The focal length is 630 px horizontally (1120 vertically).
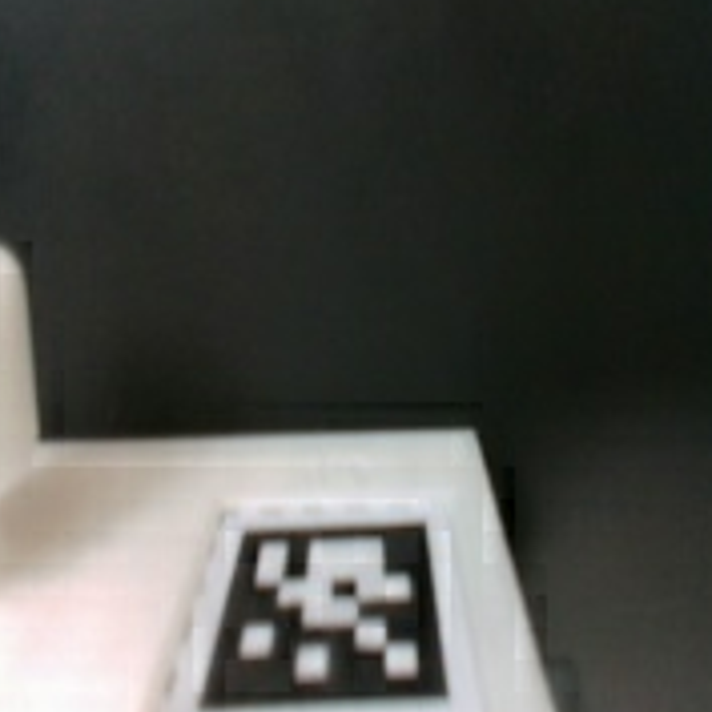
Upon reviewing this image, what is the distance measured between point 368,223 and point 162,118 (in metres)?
0.03

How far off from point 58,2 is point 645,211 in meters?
0.08

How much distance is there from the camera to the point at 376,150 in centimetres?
8.5

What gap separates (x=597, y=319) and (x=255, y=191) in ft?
0.16

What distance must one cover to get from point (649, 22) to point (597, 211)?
1.5 centimetres

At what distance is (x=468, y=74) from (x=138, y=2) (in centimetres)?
4.3

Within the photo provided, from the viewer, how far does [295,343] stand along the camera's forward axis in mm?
89

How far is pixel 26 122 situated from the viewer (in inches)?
3.40

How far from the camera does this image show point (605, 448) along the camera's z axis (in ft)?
0.29

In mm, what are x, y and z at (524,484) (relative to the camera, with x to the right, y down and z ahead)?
(25, 11, 91)

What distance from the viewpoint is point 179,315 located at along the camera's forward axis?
0.293ft

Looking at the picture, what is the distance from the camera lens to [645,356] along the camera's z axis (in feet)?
0.29

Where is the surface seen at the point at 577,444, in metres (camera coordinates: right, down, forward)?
(0.032, 0.007, 0.090)

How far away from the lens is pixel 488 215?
86 mm

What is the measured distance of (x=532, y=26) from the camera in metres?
0.08

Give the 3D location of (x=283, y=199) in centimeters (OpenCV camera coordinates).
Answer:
(-1.0, -1.2, 8.7)

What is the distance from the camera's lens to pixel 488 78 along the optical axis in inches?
3.27
